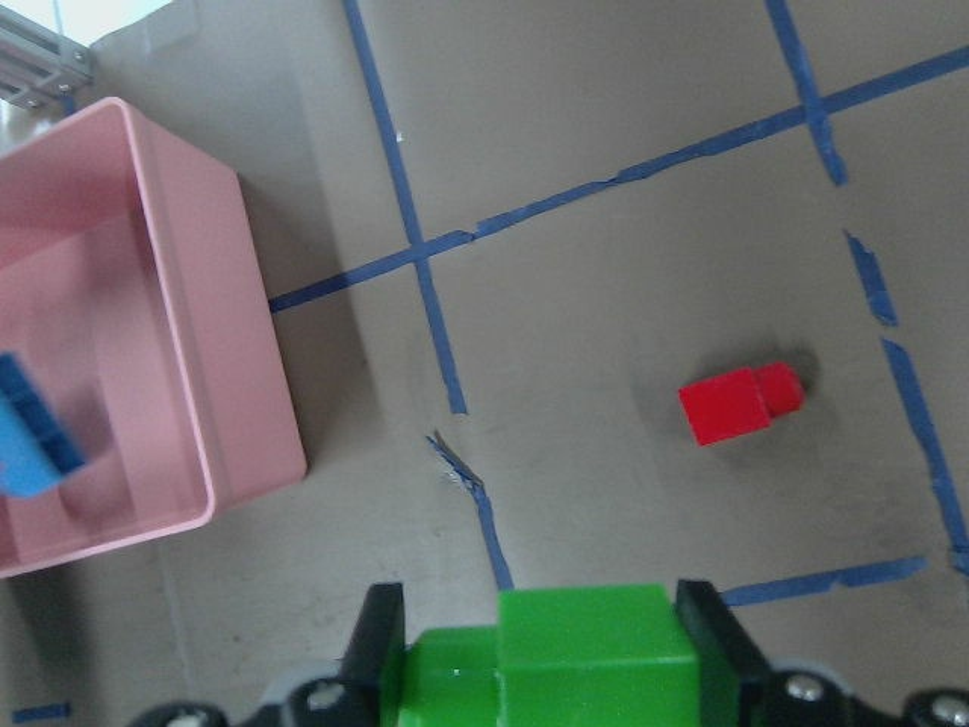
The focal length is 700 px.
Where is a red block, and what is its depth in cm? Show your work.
Pixel: (732, 405)
Endpoints: (687, 418), (799, 384)
Span in pixels = √((799 - 687)² + (418 - 384)²) = 117 px
True span ≈ 5.6 cm
Depth = focal length · true span / span in pixels = 700 · 5.6 / 117 = 33.5 cm
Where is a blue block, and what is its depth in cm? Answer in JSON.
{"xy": [38, 453], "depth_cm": 49.1}
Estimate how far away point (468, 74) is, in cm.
42.5
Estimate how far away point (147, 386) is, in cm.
50.3
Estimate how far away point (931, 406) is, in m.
0.347
